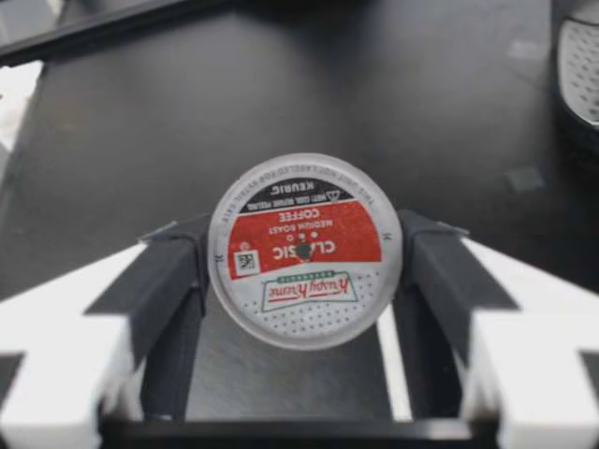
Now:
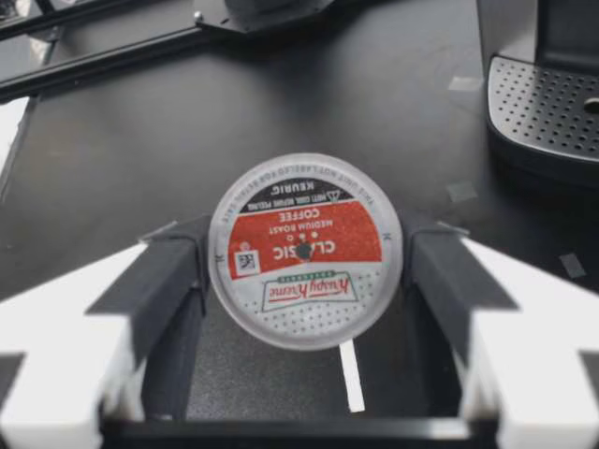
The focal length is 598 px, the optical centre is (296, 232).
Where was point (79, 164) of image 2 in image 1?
[93, 138]
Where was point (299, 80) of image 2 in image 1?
[335, 44]
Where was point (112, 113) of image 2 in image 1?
[129, 81]
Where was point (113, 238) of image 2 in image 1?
[130, 225]
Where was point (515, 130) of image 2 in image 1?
[592, 111]
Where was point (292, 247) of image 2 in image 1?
moved
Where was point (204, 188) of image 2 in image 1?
[230, 170]
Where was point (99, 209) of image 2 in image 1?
[115, 191]
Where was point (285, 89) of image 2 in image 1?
[320, 54]
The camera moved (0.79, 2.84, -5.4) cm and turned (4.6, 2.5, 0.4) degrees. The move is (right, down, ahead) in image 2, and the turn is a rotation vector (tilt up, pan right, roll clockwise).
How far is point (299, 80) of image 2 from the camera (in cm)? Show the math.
Match in image 1: (335, 44)
Lens distortion: small
With the camera's turn undone = (335, 44) rotated by (-4.6, -2.5, -0.4) degrees = (307, 96)
Shift in y = 96 - 80 = 16 px
Pixels from centre = 96 - 232 = -136 px
Depth = (focal length * move down - pixels from centre * move ahead) / shift = (598 * 2.84 - (-136) * (-5.4)) / 16 = (1698.32 - 734.4) / 16 = 963.92 / 16 = 60.2 cm
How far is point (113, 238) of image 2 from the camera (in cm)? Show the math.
Match in image 1: (130, 225)
Lens distortion: small
With the camera's turn undone = (130, 225) rotated by (-4.6, -2.5, -0.4) degrees = (101, 275)
Shift in y = 275 - 238 = 37 px
Pixels from centre = 275 - 232 = 43 px
Depth = (focal length * move down - pixels from centre * move ahead) / shift = (598 * 2.84 - 43 * (-5.4)) / 37 = (1698.32 - (-232.2)) / 37 = 1930.52 / 37 = 52.2 cm
